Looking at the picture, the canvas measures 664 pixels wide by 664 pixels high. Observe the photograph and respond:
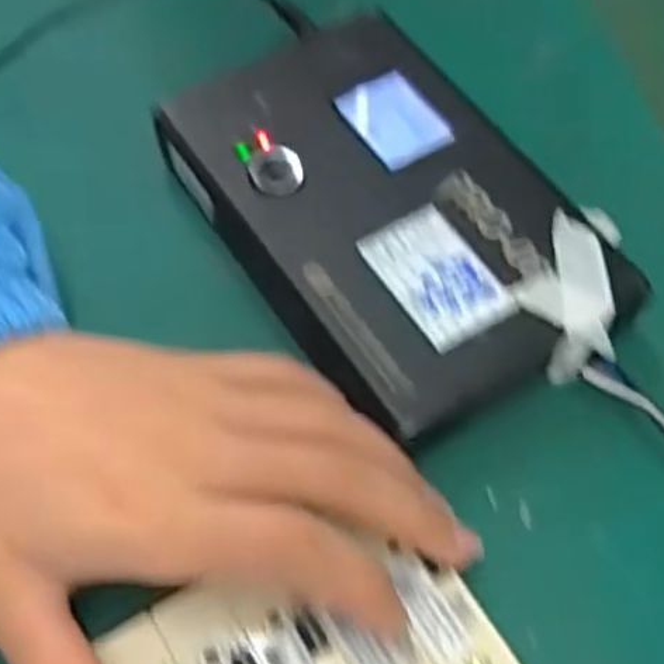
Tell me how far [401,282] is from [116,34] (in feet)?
0.53

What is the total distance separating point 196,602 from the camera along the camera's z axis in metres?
0.25

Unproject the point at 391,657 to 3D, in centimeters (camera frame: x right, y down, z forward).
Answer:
(1.7, 9.0, 24.0)

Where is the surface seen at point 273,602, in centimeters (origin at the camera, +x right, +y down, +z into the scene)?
(-1.7, 7.7, 24.9)

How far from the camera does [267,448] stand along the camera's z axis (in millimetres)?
237

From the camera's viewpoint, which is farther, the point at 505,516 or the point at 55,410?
the point at 505,516

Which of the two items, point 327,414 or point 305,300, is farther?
point 305,300

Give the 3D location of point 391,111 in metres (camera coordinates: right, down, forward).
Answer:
(0.021, -0.077, 0.321)

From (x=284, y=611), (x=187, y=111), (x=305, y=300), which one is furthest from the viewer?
(x=187, y=111)

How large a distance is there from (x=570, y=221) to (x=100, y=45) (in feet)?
0.63

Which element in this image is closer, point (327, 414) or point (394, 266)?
point (327, 414)

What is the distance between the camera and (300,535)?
224 mm

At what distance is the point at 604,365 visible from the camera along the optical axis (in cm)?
28.1

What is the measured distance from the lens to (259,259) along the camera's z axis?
0.29 meters

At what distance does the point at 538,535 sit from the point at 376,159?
13.9cm

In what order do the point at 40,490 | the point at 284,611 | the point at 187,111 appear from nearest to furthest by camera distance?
1. the point at 40,490
2. the point at 284,611
3. the point at 187,111

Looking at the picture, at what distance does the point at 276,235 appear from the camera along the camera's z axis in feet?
0.96

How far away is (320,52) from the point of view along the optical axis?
0.34 m

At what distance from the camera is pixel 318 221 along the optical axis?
0.30 m

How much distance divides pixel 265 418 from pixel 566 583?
10.5 centimetres

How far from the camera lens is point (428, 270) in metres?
0.28

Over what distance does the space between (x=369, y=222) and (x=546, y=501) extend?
0.11 meters

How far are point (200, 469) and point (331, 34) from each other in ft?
0.63
